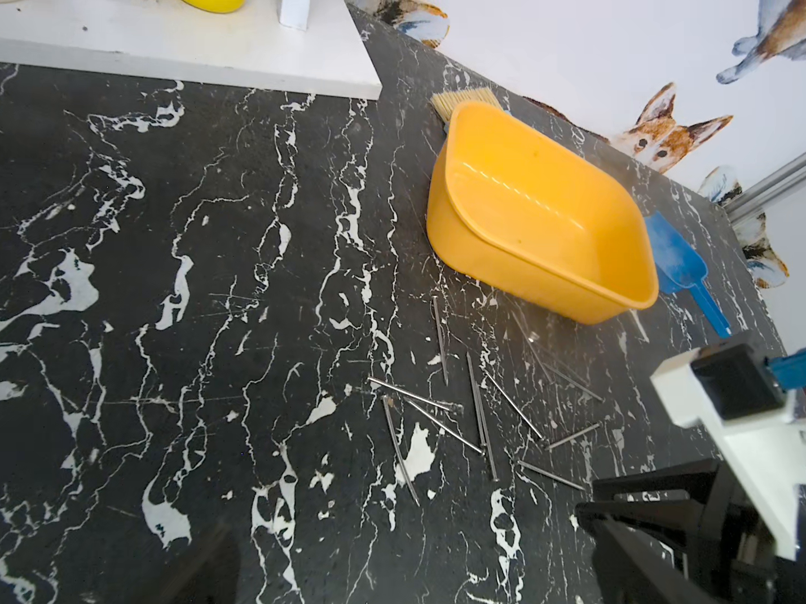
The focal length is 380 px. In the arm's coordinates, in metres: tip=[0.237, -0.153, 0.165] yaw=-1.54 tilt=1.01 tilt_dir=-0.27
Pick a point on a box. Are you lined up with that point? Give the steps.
Box: pixel (475, 252)
Going straight down, the gripper lands at: (303, 539)
Error right in the image ≈ 0.103 m
Error up in the image ≈ 0.197 m
Image right, in the arm's axes = (cos(yaw), sin(yaw)) = (cos(-1.54), sin(-1.54)) = (0.031, -1.000)
Image up, in the arm's axes = (-sin(yaw), cos(yaw)) = (1.000, 0.031)
Move = error right × image right + error up × image up = 0.103 × (0.031, -1.000) + 0.197 × (1.000, 0.031) = (0.200, -0.097) m
New position = tip + move = (0.237, -0.153) + (0.200, -0.097) = (0.437, -0.250) m
Distance to move = √(0.200² + (-0.097)²) = 0.222 m
Lined up (within 0.02 m)? 0.222 ≥ 0.02, so no
